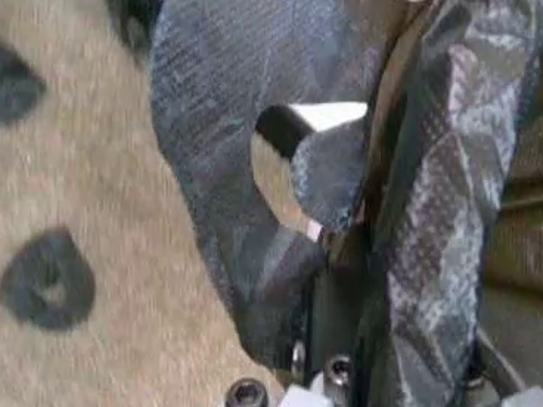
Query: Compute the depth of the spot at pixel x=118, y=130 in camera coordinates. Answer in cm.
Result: I'd say 46.8 centimetres.
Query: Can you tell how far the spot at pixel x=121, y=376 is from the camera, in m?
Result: About 0.411 metres.
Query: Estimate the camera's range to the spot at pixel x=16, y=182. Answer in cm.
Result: It's roughly 41.2 centimetres from the lens.
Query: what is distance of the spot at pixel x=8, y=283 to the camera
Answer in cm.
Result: 38.9 centimetres or so.
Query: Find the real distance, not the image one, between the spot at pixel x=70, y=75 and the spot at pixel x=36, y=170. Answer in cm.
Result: Just about 7.5 centimetres.
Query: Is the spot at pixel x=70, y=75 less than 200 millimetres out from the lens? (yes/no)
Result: no
